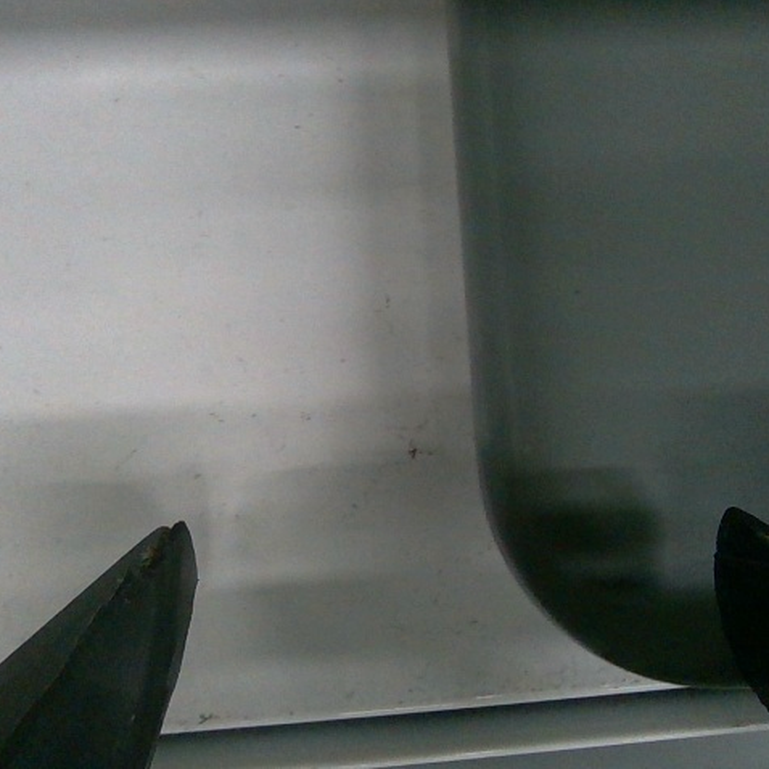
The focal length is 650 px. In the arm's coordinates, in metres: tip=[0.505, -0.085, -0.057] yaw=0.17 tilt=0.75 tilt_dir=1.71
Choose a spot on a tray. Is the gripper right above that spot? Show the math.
Tray: pixel (665, 287)
Where the gripper would land: (438, 538)
Error right in the image ≈ 0.045 m
Error up in the image ≈ 0.045 m
Image right, in the arm's axes = (cos(yaw), sin(yaw)) = (cos(0.17), sin(0.17)) = (0.986, 0.169)
Image up, in the arm's axes = (-sin(yaw), cos(yaw)) = (-0.169, 0.986)
Move = error right × image right + error up × image up = 0.045 × (0.986, 0.169) + 0.045 × (-0.169, 0.986) = (0.037, 0.052) m
Target = tip + move = (0.505, -0.085) + (0.037, 0.052) = (0.542, -0.033) m
Distance to move = √(0.037² + 0.052²) = 0.064 m
Lined up (within 0.02 m)? 0.064 ≥ 0.02, so no
